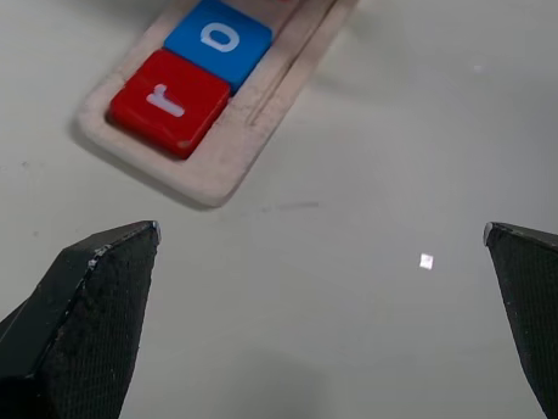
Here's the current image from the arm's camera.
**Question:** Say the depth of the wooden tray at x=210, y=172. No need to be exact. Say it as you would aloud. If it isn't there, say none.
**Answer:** One hundred fifty-four millimetres.

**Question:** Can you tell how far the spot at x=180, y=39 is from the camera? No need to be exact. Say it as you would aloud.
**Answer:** One hundred sixty-eight millimetres.

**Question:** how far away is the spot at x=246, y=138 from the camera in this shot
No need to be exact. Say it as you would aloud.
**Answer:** One hundred sixty-one millimetres.

